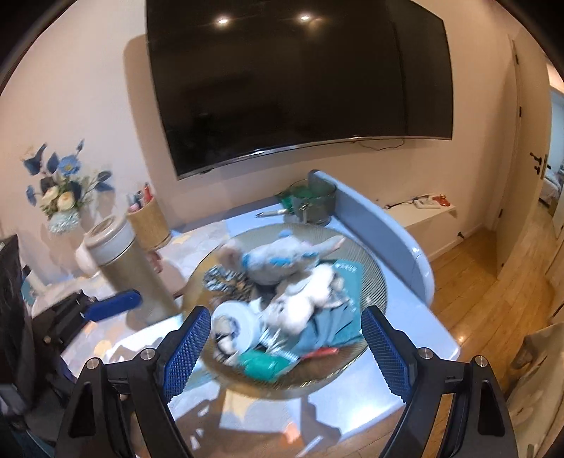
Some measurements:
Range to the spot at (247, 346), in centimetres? 23.0 cm.
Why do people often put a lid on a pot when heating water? A lid traps heat and steam, so the water boils faster.
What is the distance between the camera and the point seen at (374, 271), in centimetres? 27.4 cm.
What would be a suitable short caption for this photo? Robot gripper over a tray of soft toys
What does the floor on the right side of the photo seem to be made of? Wood or wood-look planks
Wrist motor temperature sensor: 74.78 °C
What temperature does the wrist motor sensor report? 74.78 °C
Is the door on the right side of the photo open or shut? The door on the right is open.
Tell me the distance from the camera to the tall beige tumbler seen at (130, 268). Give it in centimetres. 20.7 cm.
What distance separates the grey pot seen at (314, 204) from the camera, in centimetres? 42.7 cm.
